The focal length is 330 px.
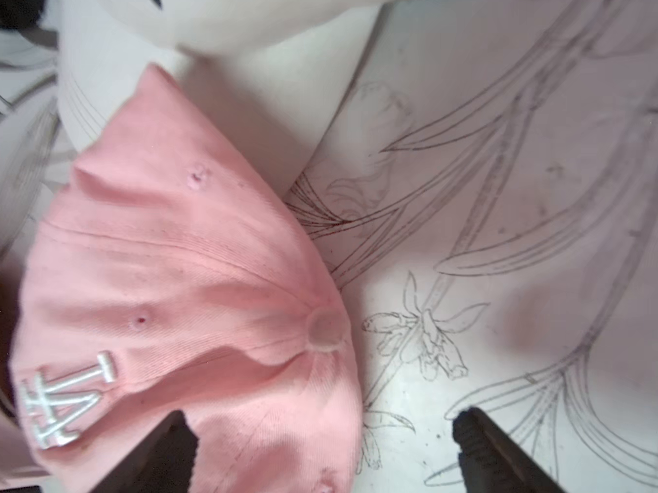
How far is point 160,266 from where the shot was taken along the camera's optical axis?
116mm

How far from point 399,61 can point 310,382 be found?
111 mm

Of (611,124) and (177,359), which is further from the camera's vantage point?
(177,359)

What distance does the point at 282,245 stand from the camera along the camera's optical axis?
0.113 metres

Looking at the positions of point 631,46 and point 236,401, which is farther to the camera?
point 236,401

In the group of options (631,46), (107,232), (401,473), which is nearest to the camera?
(631,46)

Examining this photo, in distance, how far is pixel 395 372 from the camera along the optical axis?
0.133 meters

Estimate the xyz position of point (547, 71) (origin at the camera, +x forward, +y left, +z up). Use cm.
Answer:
(10.0, -6.5, 4.9)

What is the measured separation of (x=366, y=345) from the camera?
136 millimetres

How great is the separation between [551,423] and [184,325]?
0.131m

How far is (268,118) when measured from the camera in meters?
0.134

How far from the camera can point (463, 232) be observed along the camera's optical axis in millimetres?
115

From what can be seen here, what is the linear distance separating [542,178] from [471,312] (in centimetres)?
4.7

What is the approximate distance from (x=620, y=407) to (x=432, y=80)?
114 millimetres

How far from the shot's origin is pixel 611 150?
0.315 feet

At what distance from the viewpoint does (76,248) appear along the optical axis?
11.5 centimetres

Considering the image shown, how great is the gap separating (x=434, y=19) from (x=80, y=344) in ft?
0.560

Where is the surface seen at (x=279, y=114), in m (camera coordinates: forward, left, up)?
(0.133, 0.020, 0.050)

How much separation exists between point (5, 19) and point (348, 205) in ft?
0.728

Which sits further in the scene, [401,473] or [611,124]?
[401,473]

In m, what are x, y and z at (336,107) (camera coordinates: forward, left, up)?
(0.123, -0.003, 0.049)

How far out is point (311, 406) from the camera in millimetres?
121

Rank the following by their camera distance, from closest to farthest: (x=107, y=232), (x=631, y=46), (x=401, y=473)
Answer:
(x=631, y=46)
(x=107, y=232)
(x=401, y=473)
